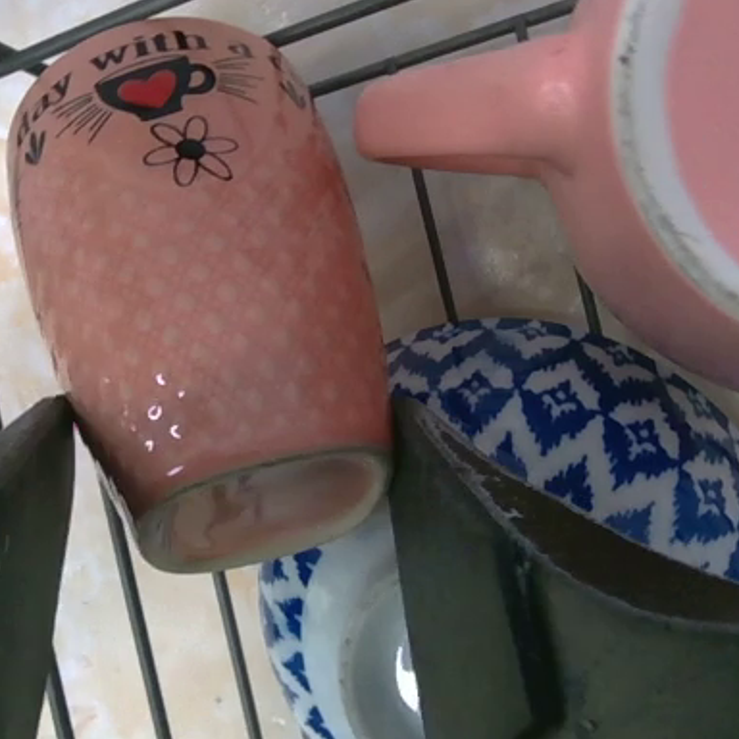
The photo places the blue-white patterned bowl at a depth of 15.0 cm.
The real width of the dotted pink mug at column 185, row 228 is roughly 5.5 cm.
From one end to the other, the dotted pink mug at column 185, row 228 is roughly 9.5 cm.
